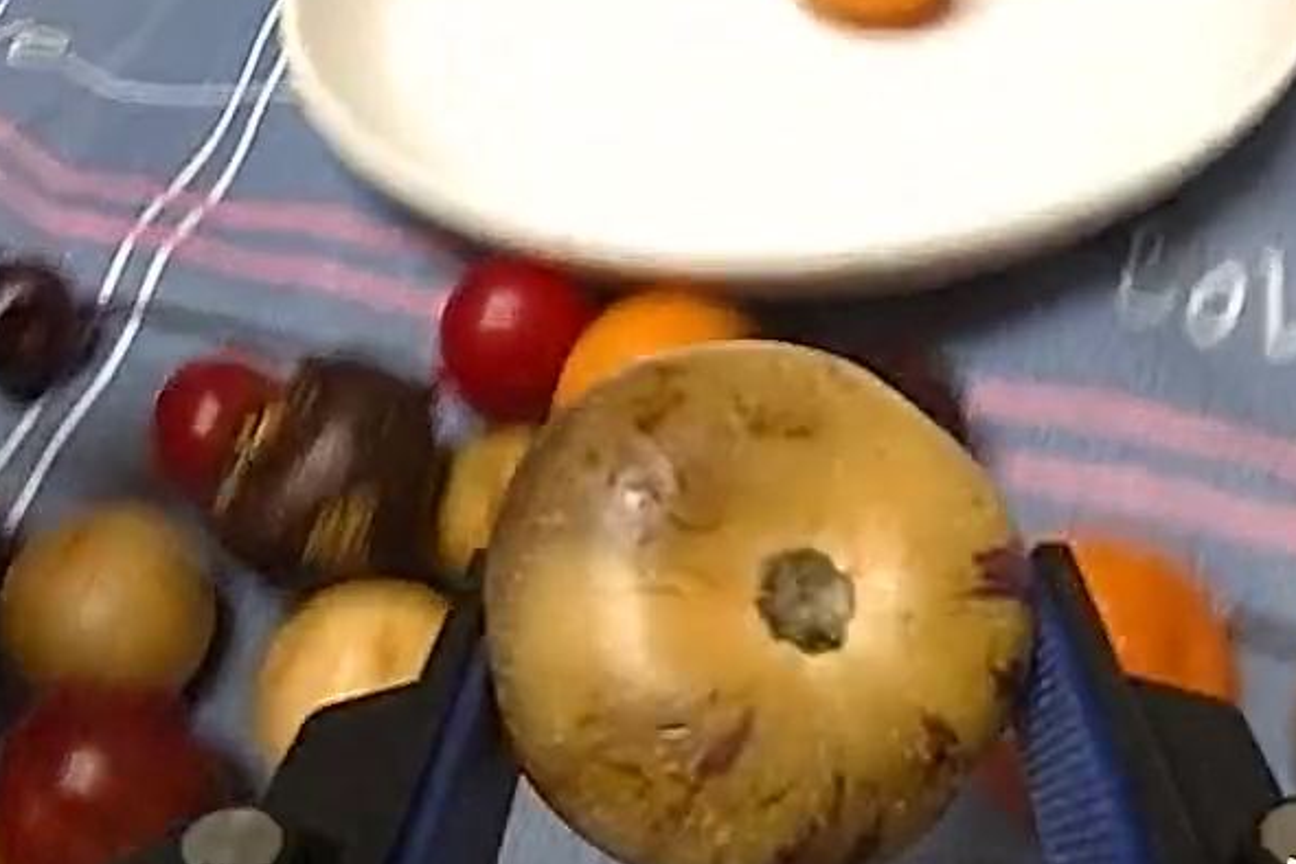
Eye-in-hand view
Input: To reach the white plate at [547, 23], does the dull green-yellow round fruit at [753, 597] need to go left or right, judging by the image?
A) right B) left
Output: B)
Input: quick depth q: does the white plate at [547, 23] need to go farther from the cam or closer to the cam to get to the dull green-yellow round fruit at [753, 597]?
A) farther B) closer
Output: B)
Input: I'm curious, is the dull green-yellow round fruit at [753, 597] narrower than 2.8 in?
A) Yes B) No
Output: A)
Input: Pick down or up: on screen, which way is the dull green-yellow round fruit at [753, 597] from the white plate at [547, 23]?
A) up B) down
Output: B)
